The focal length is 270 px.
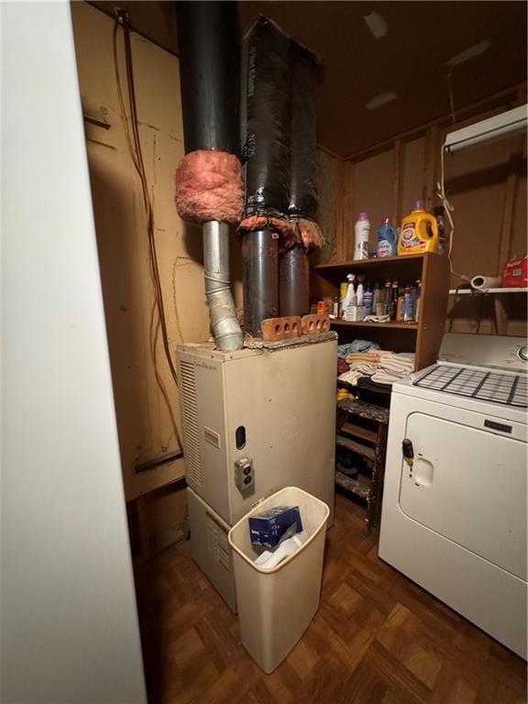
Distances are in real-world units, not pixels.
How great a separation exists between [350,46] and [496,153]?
1.00m

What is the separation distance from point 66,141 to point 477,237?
78.1 inches

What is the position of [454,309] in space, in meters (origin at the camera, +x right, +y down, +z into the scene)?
(1.19, -0.27, 1.66)

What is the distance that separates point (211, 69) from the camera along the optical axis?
0.92 metres

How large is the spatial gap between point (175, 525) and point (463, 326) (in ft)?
6.76

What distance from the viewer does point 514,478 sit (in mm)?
905

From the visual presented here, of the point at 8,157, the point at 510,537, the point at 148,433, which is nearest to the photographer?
the point at 8,157

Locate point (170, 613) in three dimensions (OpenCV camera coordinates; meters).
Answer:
(-0.41, 1.15, 1.16)

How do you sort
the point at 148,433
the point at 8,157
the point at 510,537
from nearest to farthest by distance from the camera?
the point at 8,157 < the point at 510,537 < the point at 148,433

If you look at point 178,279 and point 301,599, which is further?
point 178,279

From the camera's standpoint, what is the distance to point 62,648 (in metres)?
0.53

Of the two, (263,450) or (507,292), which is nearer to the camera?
(263,450)

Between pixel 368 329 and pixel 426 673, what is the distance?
1727 millimetres

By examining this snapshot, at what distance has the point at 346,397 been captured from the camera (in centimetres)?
175

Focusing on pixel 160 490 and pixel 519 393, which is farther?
pixel 160 490

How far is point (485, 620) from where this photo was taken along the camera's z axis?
1.03 metres

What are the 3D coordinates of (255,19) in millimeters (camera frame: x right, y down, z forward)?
(-33, -1246, 996)

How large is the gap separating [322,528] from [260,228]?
122 cm

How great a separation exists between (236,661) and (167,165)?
2106 millimetres

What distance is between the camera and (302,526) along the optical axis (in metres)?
1.15

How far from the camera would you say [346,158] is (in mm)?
2031

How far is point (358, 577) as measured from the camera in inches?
51.2

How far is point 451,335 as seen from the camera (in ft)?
5.08
